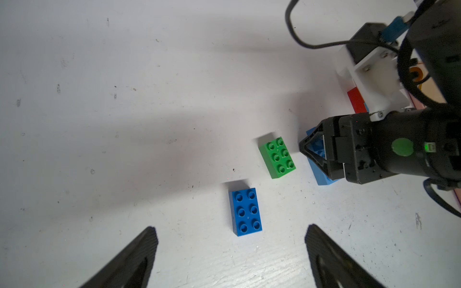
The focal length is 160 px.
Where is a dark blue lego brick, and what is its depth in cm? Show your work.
Location: (246, 212)
Edges: (233, 214), (258, 209)
Size in the image = √((258 − 233)² + (214 − 209)²) = 25 px
Real size ≈ 3.2 cm
Depth = focal length × real size ÷ size in the image = 160 × 3.2 ÷ 25 = 20.5 cm
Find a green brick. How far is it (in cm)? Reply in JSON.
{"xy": [277, 157], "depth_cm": 22.7}
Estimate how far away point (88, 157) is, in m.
0.19
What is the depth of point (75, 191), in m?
0.18
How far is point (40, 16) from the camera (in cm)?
22.0
